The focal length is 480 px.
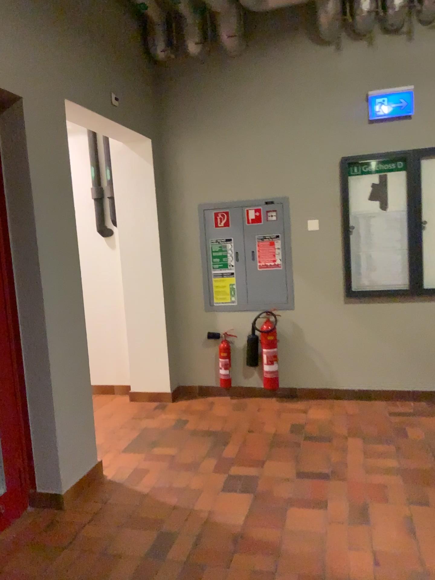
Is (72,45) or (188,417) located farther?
(188,417)

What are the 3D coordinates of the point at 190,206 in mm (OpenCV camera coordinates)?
(-232, -685, 4254)

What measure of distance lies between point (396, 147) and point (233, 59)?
151cm

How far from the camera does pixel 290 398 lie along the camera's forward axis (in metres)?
4.08

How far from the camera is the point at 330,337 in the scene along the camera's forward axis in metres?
4.04

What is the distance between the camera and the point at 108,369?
15.3 feet

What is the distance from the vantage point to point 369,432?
3.34 metres

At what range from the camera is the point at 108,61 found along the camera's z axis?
337 centimetres

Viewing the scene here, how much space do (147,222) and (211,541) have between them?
2654 mm

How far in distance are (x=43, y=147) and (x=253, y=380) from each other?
2612 millimetres

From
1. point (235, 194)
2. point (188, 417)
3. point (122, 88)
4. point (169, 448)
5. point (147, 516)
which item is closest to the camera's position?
point (147, 516)

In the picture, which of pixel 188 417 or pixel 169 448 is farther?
pixel 188 417

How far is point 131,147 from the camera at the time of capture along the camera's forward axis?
4.07 meters

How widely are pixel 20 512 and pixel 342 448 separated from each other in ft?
6.39

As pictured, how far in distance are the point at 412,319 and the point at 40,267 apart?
9.32ft

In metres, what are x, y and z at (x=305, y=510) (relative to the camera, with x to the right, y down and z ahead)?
(0.46, 1.16, 2.47)

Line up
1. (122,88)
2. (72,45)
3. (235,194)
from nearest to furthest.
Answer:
(72,45), (122,88), (235,194)

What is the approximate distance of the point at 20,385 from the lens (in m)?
2.62

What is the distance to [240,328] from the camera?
4.25 metres

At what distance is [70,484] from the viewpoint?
2.77m

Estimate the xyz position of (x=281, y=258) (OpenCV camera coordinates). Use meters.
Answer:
(0.55, -0.22, 4.09)

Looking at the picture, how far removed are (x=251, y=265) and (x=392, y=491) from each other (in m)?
2.12

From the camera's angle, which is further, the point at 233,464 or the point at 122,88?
the point at 122,88
